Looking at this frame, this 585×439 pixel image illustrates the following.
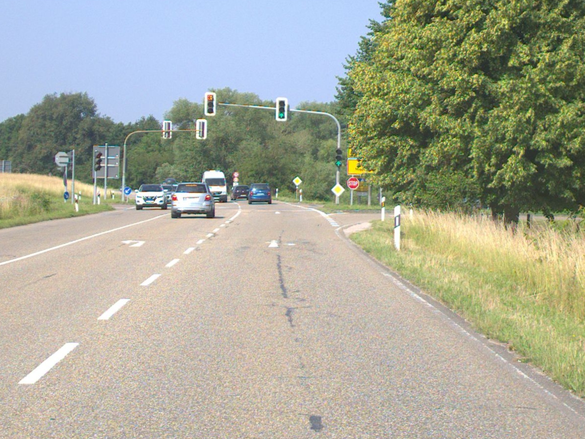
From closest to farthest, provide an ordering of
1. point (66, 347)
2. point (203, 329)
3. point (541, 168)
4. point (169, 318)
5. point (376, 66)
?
point (66, 347), point (203, 329), point (169, 318), point (541, 168), point (376, 66)

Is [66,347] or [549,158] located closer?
[66,347]

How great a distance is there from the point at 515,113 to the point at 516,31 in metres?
2.40

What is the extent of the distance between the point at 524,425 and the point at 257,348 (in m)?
4.92

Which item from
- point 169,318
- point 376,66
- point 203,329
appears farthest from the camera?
point 376,66

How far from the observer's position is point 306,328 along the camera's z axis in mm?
17515

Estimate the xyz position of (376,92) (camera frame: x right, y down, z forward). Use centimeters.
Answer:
(284, -428, 5761)

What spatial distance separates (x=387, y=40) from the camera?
2278 inches

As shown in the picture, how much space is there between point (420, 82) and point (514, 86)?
2.91m

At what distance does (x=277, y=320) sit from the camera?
60.6 ft

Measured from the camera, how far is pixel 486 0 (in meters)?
50.2

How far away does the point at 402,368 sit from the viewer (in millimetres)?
14073

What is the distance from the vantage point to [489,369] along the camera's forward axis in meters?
14.0

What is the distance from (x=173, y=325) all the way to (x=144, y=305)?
2.33m

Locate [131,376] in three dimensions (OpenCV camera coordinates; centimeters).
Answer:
(-126, 122, 1323)

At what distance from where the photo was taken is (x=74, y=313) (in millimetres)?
19292

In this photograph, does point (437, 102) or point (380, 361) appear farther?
point (437, 102)

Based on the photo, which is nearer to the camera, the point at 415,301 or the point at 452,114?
the point at 415,301

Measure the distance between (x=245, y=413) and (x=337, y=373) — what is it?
99.6 inches

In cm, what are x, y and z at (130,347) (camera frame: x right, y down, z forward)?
(-147, 116, 1541)

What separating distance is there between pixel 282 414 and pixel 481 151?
39.7 metres

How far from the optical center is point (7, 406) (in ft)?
37.3

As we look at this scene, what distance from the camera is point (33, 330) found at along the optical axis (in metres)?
17.1
